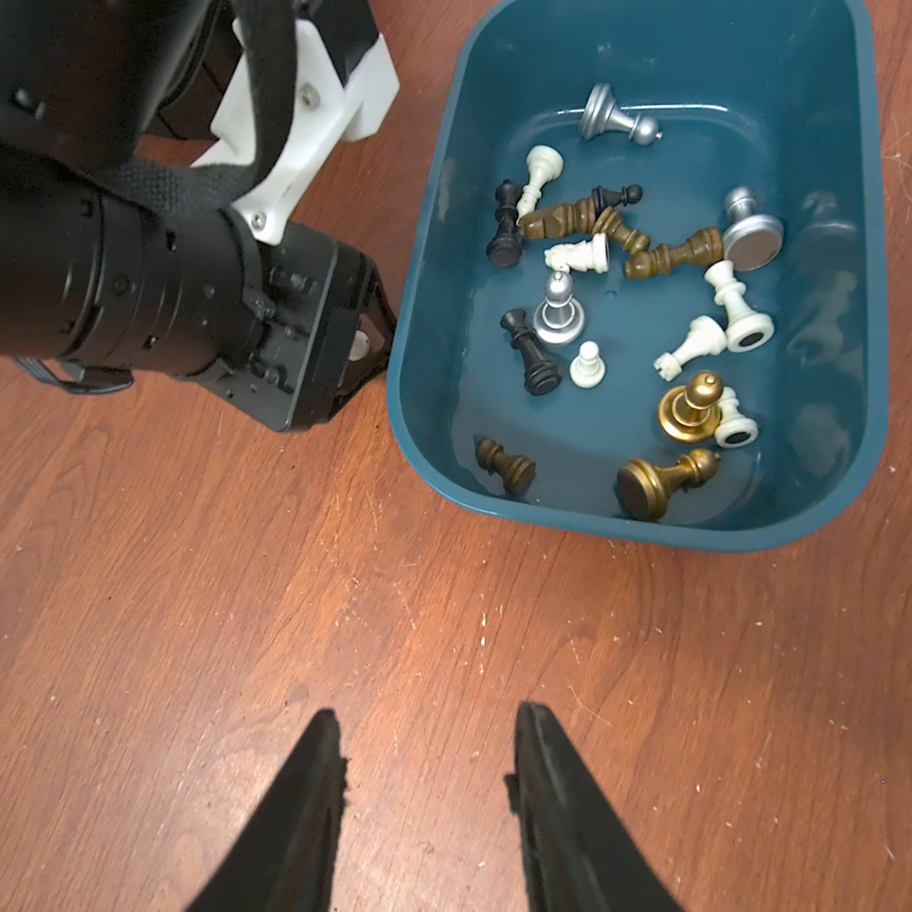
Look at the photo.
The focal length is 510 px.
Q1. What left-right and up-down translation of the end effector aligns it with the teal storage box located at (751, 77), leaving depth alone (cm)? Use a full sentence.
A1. Depth aside, aligning with the teal storage box located at (751, 77) needs a move of 15.0 cm to the right and 12.9 cm up.

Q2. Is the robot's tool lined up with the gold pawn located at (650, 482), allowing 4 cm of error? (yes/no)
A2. no

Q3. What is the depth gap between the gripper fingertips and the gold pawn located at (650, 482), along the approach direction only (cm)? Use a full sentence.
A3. In the pointing direction, the distance still to close between the jaws and the gold pawn located at (650, 482) is 12.0 cm.

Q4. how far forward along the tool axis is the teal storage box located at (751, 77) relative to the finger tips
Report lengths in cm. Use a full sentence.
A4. In the gripper's forward direction, the gap from the tips to the teal storage box located at (751, 77) measures 23.9 cm.

